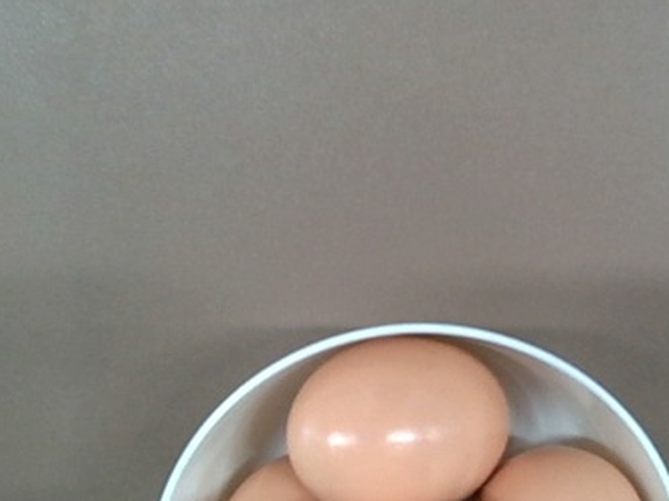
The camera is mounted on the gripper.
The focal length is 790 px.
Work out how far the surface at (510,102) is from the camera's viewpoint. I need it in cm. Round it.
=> roughly 20 centimetres
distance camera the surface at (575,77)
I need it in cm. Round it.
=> roughly 19 centimetres
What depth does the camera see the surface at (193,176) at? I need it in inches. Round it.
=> roughly 8 inches
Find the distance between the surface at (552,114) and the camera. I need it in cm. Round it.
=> roughly 20 centimetres
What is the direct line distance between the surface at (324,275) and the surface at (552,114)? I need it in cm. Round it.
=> roughly 7 centimetres
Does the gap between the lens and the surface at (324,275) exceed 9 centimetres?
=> yes
